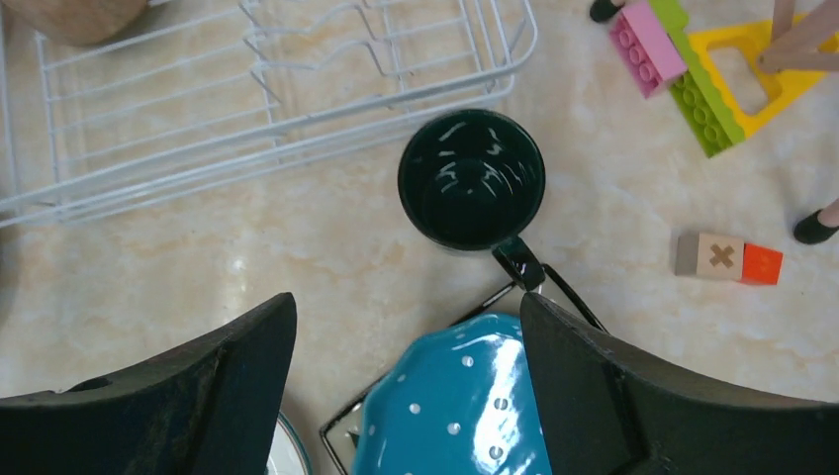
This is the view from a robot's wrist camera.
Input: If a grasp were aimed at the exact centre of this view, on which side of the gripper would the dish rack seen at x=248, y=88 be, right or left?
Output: left
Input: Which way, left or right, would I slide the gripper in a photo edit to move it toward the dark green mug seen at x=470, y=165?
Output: right
